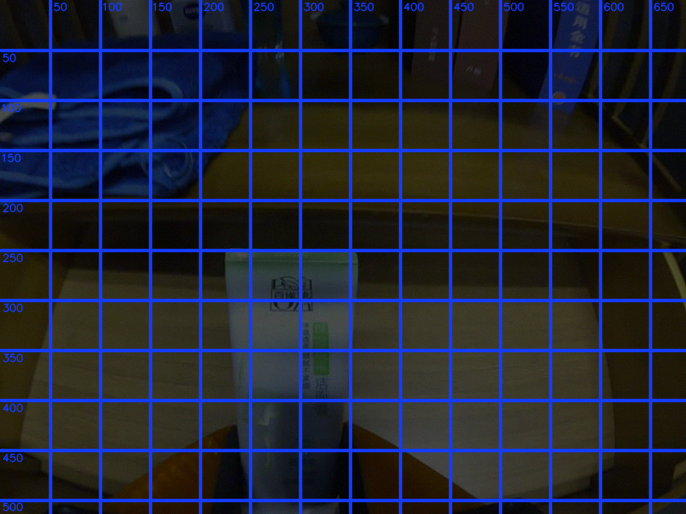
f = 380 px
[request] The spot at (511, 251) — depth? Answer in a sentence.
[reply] The range from the camera to the spot at (511, 251) is 31.6 centimeters.
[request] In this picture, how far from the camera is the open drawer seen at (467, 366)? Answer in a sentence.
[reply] The range from the camera to the open drawer seen at (467, 366) is 25.4 centimeters.
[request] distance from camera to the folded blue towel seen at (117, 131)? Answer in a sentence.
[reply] The folded blue towel seen at (117, 131) sits 15.9 centimeters from the camera.
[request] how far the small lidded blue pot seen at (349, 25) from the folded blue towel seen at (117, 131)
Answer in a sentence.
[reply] The Euclidean distance from the small lidded blue pot seen at (349, 25) to the folded blue towel seen at (117, 131) measures 24.0 centimeters.
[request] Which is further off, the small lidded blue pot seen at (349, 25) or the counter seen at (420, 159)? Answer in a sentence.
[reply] Measured from the camera, the farther of the small lidded blue pot seen at (349, 25) and the counter seen at (420, 159) is the small lidded blue pot.
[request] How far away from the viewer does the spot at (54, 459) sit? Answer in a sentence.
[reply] In this image, the depth of the spot at (54, 459) is roughly 18.1 centimeters.
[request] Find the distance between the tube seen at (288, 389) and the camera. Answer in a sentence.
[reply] The z-distance from the camera to the tube seen at (288, 389) is 11.1 centimeters.
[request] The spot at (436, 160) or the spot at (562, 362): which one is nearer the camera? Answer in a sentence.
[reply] Measured from the camera, the closer of the spot at (436, 160) and the spot at (562, 362) is the spot at (436, 160).
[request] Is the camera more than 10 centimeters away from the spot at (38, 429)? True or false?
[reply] true
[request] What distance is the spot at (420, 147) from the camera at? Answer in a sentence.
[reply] The spot at (420, 147) sits 22.1 centimeters from the camera.
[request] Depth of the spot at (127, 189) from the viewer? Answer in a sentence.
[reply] The spot at (127, 189) is at a depth of 17.7 centimeters.
